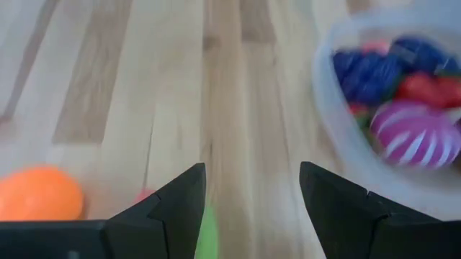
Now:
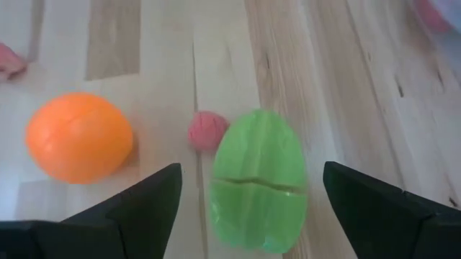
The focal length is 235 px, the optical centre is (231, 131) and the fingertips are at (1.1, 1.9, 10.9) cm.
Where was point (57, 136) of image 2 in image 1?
[12, 207]
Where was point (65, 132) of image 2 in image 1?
[21, 204]
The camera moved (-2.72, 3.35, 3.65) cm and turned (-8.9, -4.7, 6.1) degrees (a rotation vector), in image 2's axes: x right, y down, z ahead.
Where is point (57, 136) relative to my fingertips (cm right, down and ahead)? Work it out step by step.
In image 1: (12, 207)
Lens distortion: small
Corrected for the turn = (12, 207) rotated by (8.9, 4.7, -6.1) degrees = (60, 184)
Parallax in y = 184 - 136 = 48 px
Pixels from centre = 184 - 131 = 53 px
Depth = (focal length · move down - pixels from centre · move ahead) / parallax = (235 · 3.35 - 53 · 3.65) / 48 = (787.25 - 193.45) / 48 = 593.8 / 48 = 12.4 cm
Right of the camera = (x - centre x) · depth / focal length = (57 - 231) · 12.4 / 235 = -9.2 cm
Down from the camera = (y - centre y) · depth / focal length = (136 - 131) · 12.4 / 235 = 0.3 cm
Offset = (right, down, depth) - fingertips = (-9.2, 0.3, 12.4) - (1.1, 1.9, 10.9) = (-10.3, -1.6, 1.5) cm
Between the fingers? no
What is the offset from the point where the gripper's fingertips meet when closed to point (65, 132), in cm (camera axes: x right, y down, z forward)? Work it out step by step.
In image 1: (21, 204)
Lens distortion: small
Corrected for the turn = (21, 204) rotated by (8.9, 4.7, -6.1) degrees = (67, 181)
Parallax in y = 181 - 132 = 49 px
Pixels from centre = 181 - 131 = 50 px
Depth = (focal length · move down - pixels from centre · move ahead) / parallax = (235 · 3.35 - 50 · 3.65) / 49 = (787.25 - 182.5) / 49 = 604.75 / 49 = 12.3 cm
Right of the camera = (x - centre x) · depth / focal length = (65 - 231) · 12.3 / 235 = -8.7 cm
Down from the camera = (y - centre y) · depth / focal length = (132 - 131) · 12.3 / 235 = 0.1 cm
Offset = (right, down, depth) - fingertips = (-8.7, 0.1, 12.3) - (1.1, 1.9, 10.9) = (-9.8, -1.8, 1.4) cm
Between the fingers? no
